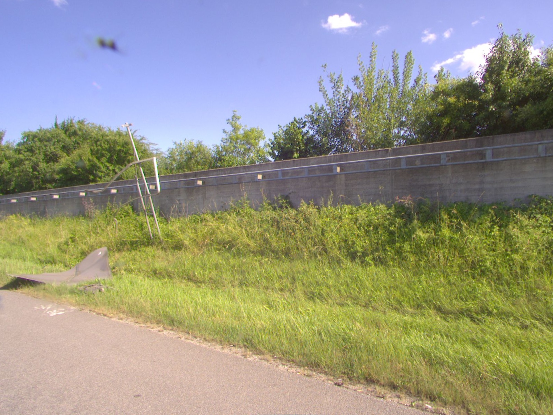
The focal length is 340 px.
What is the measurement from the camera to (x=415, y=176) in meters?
7.63

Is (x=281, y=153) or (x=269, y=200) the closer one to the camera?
(x=269, y=200)

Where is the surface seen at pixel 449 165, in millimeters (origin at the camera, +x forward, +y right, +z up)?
(6959, 3610, 841)

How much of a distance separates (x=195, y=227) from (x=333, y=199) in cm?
441

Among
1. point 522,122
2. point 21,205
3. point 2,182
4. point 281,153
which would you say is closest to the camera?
point 522,122

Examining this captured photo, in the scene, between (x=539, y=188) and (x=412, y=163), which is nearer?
(x=539, y=188)

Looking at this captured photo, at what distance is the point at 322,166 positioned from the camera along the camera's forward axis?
8.60m

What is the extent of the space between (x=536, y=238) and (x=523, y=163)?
6.03ft

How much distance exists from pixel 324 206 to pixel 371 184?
1.27 m

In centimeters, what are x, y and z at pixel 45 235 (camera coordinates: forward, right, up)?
(1441, -951, -111)

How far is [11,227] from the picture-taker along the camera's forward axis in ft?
58.9

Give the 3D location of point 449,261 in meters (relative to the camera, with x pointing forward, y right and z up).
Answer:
(5.98, 3.12, -0.94)

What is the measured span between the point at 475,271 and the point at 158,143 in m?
22.2

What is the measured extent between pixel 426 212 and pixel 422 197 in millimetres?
686

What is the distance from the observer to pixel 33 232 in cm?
1553

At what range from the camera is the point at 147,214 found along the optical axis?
1072 centimetres

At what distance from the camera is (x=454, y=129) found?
326 inches

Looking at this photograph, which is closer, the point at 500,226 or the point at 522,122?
the point at 500,226

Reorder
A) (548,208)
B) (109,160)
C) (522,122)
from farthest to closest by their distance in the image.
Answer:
(109,160)
(522,122)
(548,208)

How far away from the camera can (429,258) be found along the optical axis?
20.3 ft

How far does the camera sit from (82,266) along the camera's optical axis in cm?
1008

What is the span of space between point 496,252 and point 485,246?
0.24 metres

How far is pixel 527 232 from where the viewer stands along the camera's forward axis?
565cm
